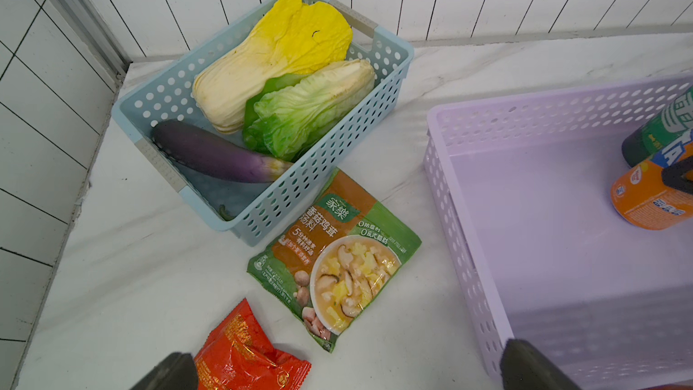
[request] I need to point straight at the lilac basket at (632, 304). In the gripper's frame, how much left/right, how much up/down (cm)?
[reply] The in-plane displacement from the gripper axis to the lilac basket at (632, 304) amounts to 30.4 centimeters to the right and 14.9 centimeters down.
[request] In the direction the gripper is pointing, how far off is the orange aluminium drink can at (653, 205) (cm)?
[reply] Something like 20.3 centimeters.
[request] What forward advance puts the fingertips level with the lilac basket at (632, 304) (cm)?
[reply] Around 16.4 centimeters forward.
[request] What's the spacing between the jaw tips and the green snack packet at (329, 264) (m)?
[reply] The green snack packet at (329, 264) is 0.229 meters away.
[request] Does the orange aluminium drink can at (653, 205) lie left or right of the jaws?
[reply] Pretty sure it's right.
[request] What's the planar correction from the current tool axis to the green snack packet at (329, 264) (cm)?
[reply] To line the gripper up with the green snack packet at (329, 264) in its own frame, it should move 0.1 centimeters to the left and 12.4 centimeters down.
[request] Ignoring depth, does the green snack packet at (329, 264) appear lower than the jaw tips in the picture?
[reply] No.
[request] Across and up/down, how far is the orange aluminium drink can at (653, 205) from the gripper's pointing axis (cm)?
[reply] To line the gripper up with the orange aluminium drink can at (653, 205) in its own frame, it should move 32.2 centimeters to the right and 6.4 centimeters down.
